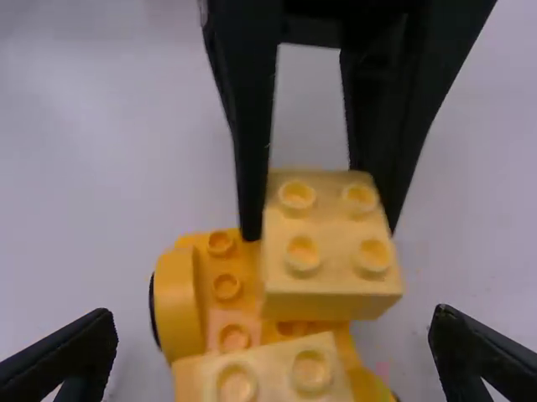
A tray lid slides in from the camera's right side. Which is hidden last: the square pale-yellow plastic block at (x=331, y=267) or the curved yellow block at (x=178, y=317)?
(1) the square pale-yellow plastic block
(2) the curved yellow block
2
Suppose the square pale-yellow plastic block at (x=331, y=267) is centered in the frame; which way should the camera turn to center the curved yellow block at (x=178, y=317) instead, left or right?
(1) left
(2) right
1
